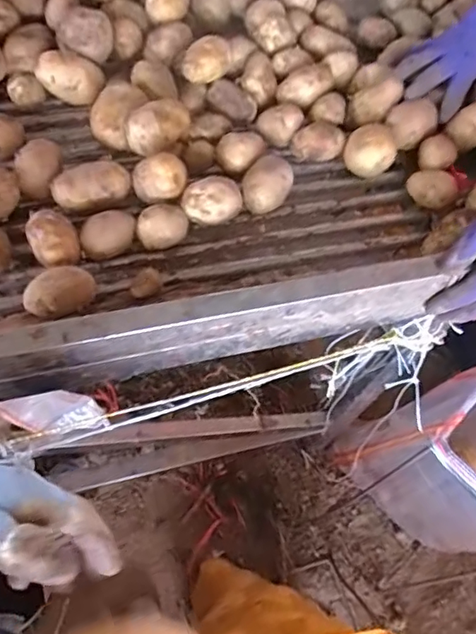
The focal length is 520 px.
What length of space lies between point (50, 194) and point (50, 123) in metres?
0.146

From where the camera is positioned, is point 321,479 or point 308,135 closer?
point 308,135

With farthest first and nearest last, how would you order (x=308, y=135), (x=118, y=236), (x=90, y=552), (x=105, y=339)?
1. (x=308, y=135)
2. (x=118, y=236)
3. (x=105, y=339)
4. (x=90, y=552)

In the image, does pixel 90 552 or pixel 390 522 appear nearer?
pixel 90 552

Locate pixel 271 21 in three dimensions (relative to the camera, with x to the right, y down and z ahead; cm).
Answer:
(4.3, -38.0, 66.1)

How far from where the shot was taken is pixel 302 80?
64.0 cm

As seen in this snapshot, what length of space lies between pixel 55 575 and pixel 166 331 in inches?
8.97

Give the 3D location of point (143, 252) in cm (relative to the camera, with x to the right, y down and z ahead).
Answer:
(-10.3, -7.1, 56.9)

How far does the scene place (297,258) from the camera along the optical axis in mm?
586

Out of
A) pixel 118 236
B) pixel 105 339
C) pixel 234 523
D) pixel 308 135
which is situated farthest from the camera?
pixel 234 523

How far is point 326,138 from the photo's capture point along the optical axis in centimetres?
61.2

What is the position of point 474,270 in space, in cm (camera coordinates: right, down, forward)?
(23.9, -4.8, 52.6)

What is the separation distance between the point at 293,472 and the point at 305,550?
162 millimetres

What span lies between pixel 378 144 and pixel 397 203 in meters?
0.081

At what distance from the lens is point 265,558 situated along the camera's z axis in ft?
3.705

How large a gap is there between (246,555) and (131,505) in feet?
0.899

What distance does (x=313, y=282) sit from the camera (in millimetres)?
509

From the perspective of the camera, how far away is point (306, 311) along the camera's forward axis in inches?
20.47

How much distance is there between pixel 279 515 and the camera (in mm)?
1161

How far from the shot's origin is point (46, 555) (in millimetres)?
307

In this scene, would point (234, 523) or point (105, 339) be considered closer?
point (105, 339)

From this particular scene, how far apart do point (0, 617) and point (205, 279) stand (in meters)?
0.397

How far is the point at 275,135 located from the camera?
2.086 feet
